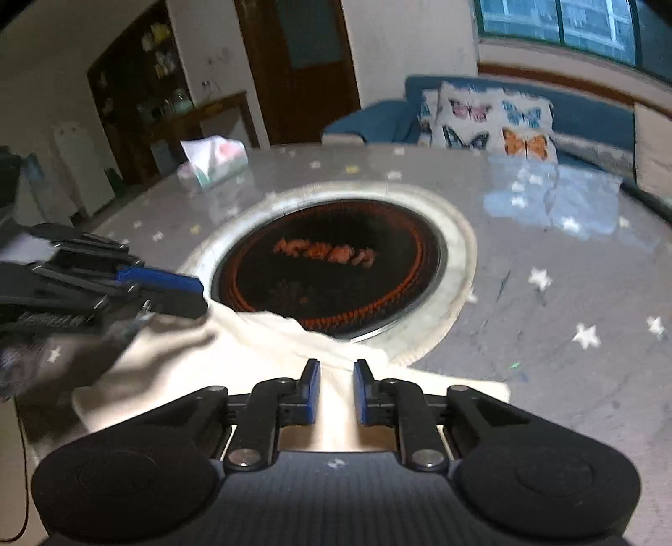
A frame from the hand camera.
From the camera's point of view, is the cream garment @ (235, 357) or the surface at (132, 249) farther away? The surface at (132, 249) is the more distant one.
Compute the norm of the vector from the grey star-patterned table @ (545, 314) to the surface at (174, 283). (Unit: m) That's roughly 0.259m.
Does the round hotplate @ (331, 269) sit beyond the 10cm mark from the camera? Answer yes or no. yes
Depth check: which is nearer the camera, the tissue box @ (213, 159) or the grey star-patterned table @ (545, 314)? The grey star-patterned table is the nearer one.
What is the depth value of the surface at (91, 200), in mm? 2869mm or so.
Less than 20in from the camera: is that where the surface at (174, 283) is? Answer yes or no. yes
